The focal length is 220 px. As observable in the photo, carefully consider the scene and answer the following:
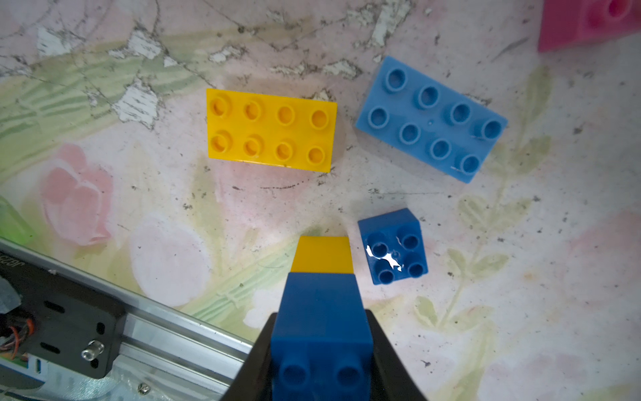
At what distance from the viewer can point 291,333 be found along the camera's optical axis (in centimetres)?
7.2

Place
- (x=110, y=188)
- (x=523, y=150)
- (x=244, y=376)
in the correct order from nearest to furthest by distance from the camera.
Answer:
(x=244, y=376) < (x=523, y=150) < (x=110, y=188)

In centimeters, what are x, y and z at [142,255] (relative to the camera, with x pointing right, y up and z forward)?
(-12.4, -3.9, 15.9)

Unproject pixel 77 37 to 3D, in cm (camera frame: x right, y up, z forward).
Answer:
(-13.1, 8.1, 12.2)

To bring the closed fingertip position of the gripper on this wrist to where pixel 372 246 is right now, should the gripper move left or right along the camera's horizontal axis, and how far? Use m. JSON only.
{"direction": "right", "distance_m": 0.028}

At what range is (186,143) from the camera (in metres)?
0.135

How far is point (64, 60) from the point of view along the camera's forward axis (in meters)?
0.126

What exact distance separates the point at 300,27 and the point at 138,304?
0.688 ft

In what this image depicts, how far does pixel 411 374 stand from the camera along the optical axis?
0.173 m

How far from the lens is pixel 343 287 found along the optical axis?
0.097 meters

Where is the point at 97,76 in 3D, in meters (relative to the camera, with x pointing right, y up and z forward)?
(-0.125, 0.063, 0.127)

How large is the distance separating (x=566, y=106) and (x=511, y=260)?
0.281 feet

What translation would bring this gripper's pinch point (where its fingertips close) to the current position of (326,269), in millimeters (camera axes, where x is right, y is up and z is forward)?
(4, 17, 17)

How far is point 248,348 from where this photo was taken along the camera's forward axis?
0.576 ft

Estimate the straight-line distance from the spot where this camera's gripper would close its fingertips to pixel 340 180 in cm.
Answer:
7.3

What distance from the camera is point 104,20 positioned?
0.119 m

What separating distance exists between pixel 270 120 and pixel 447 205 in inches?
4.41

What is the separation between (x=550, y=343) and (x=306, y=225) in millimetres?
188

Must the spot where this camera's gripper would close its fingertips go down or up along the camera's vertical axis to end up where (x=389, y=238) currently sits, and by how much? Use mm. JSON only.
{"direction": "up", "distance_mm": 29}

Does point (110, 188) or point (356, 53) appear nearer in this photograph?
point (356, 53)

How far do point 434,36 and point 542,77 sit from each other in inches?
2.32

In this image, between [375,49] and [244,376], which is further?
[375,49]

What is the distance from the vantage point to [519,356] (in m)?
0.162

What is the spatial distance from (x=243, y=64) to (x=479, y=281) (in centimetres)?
19.0

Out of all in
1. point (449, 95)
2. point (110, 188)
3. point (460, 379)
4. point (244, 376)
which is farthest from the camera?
point (460, 379)

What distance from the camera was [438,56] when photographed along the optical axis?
11.4cm

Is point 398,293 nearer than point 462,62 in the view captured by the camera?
No
